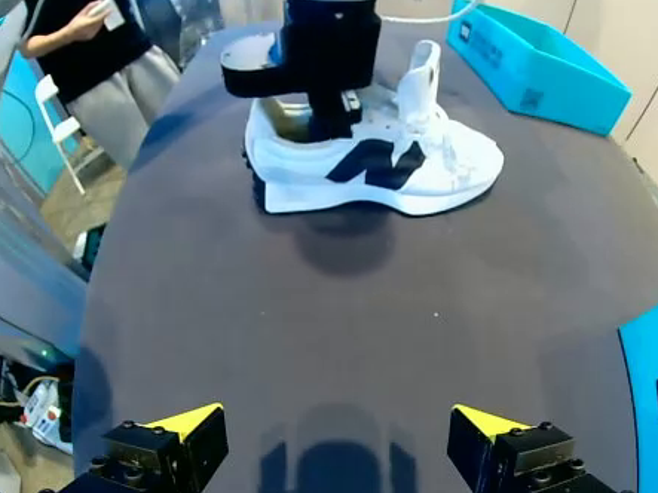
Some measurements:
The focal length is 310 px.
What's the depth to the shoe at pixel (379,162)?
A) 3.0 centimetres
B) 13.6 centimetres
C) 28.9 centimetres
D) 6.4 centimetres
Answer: C
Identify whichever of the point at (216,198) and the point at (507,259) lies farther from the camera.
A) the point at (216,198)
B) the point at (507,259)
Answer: A
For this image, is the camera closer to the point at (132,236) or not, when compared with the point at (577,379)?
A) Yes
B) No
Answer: B
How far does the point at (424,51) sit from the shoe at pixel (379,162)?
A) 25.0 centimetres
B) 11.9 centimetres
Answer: B
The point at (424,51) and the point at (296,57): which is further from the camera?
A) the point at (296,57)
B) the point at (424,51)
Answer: B
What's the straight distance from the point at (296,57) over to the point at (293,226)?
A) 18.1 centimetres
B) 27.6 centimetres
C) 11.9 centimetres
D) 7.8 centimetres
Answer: A
